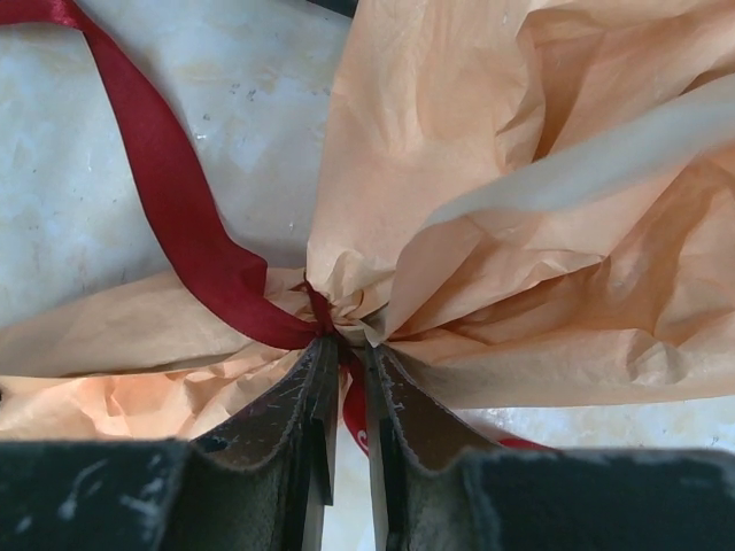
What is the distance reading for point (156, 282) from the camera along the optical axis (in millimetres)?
186

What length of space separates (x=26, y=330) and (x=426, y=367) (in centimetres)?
15.1

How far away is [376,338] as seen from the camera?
0.144 metres

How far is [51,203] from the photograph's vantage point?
0.196 meters

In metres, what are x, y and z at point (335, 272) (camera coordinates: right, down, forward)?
(-0.009, -0.001, 0.143)

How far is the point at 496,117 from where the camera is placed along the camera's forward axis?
0.142 metres

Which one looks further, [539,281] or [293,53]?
[293,53]

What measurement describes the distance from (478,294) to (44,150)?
176 millimetres

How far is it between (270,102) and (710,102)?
139mm

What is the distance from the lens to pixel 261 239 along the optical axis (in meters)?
0.187

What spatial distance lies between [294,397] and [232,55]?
0.141 meters

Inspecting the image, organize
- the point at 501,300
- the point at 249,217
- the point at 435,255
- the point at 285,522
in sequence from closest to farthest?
the point at 285,522
the point at 435,255
the point at 501,300
the point at 249,217

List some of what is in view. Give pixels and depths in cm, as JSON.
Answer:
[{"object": "bouquet", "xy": [587, 229], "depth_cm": 14.5}, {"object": "table", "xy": [12, 207], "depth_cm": 19.8}]

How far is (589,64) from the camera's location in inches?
6.19

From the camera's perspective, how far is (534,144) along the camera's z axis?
15.2 centimetres

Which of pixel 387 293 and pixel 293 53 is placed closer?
pixel 387 293

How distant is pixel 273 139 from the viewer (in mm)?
183

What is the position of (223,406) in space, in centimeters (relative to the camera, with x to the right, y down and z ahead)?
(-5.0, 4.6, 17.1)
